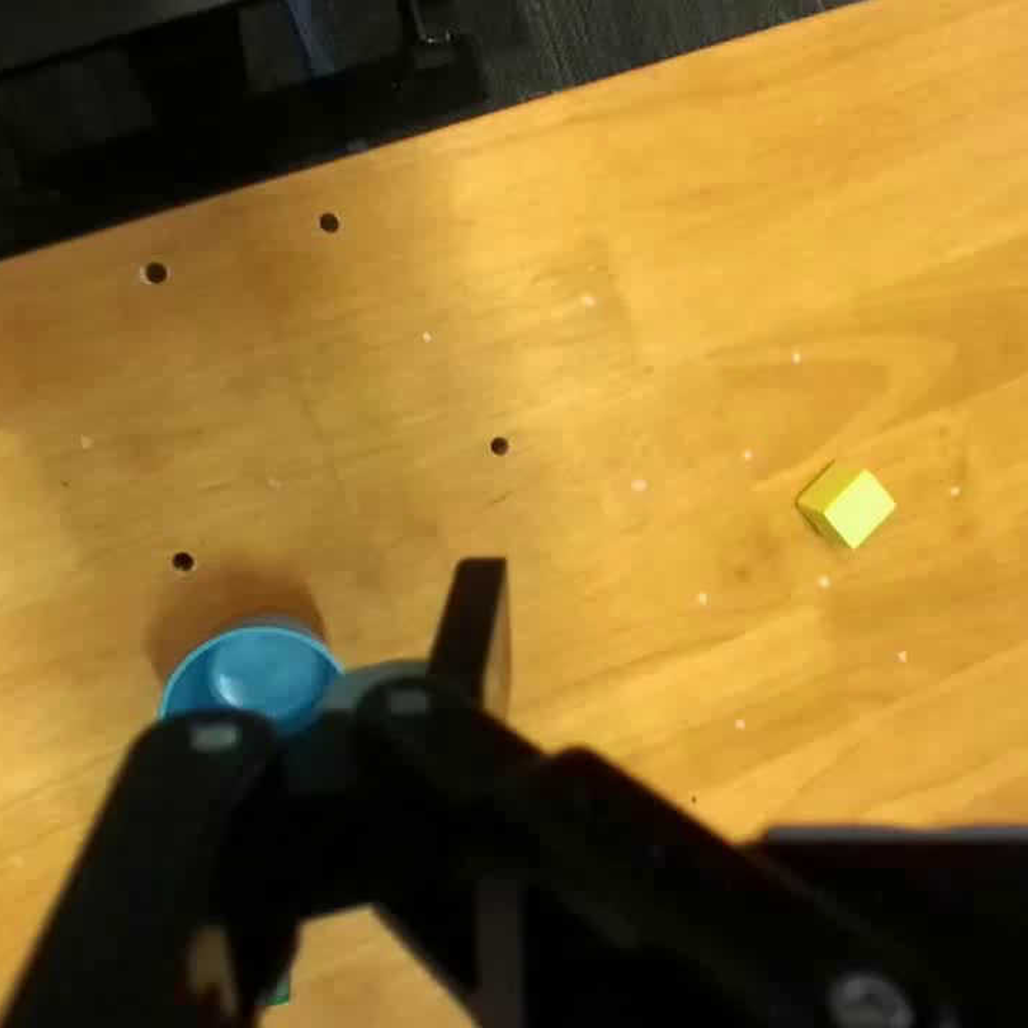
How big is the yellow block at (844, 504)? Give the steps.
Real size ≈ 4.3 cm
Opposite edges: (817, 532), (874, 475)
Apparent size = √((874 − 817)² + (532 − 475)²) = 81 px
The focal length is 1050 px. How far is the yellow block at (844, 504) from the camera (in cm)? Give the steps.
Depth = focal length × real size / apparent size = 1050 × 4.3 / 81 = 55.7 cm
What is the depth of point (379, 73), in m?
1.196
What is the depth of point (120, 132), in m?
1.142
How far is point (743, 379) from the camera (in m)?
0.559
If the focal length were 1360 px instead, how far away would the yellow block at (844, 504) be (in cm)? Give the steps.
Depth = focal length × real size / apparent size = 1360 × 4.3 / 81 = 72.2 cm
